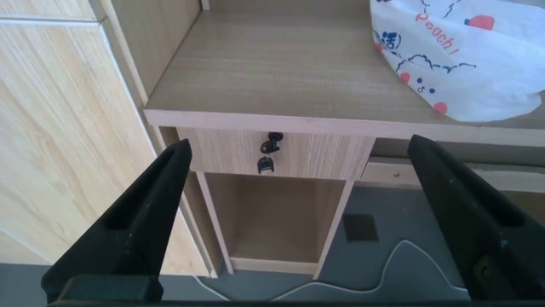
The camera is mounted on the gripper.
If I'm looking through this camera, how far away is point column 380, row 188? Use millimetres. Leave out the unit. 1100
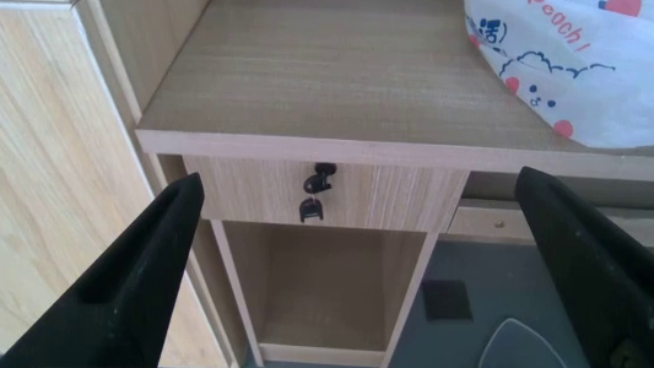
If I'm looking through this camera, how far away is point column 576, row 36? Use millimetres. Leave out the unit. 347
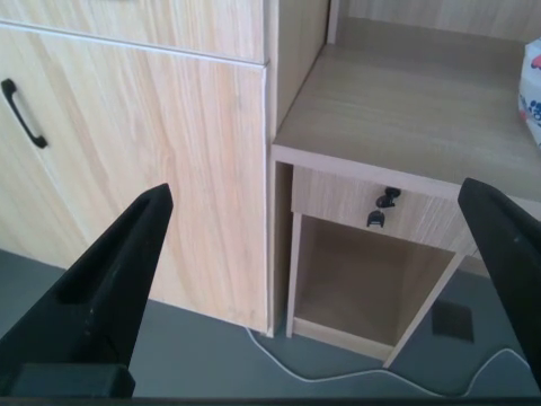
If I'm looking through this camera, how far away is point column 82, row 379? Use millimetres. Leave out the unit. 64
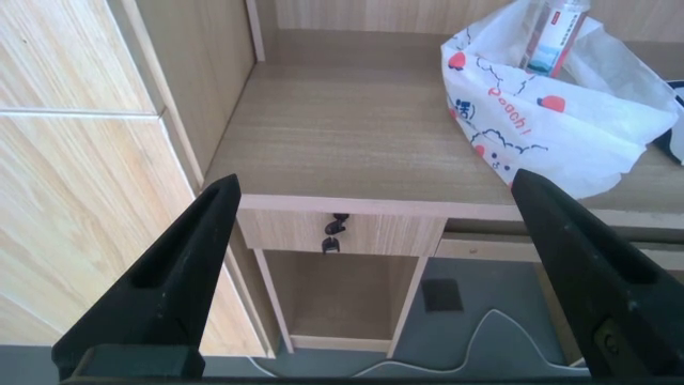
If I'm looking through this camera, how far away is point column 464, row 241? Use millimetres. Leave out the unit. 505
